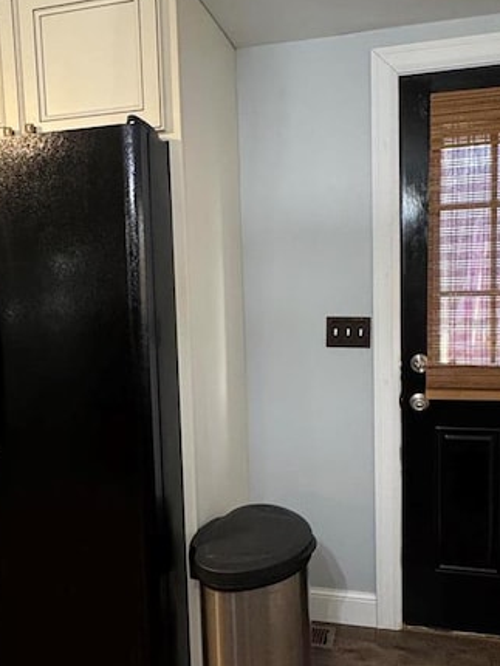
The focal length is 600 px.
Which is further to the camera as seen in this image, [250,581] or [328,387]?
[328,387]

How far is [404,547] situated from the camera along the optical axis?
241 centimetres

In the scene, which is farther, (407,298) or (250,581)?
(407,298)

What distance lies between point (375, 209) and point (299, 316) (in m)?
0.51

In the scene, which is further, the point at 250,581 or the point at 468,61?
the point at 468,61

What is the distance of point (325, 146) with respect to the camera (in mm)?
2345

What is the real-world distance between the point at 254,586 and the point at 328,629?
3.19ft

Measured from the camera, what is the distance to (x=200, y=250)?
1986mm

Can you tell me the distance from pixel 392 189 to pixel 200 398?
3.56 feet

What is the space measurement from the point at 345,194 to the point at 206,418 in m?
1.04

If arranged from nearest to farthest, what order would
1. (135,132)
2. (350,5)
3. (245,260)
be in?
(135,132)
(350,5)
(245,260)

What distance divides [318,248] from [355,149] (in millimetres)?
402

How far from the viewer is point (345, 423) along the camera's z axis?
242 centimetres

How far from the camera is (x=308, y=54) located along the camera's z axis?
7.66 ft

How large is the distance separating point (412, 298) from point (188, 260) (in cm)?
95

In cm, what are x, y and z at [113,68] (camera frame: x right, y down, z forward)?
(-41, -79, 181)

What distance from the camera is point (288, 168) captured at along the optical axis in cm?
238

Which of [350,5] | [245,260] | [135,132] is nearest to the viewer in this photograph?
[135,132]

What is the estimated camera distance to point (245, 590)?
167 cm

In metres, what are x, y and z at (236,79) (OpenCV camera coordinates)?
(-0.05, -1.00, 2.39)

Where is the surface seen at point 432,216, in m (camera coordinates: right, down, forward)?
(0.69, -0.44, 2.27)

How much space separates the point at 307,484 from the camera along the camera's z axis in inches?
97.2

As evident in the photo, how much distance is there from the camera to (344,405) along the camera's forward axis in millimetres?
2415
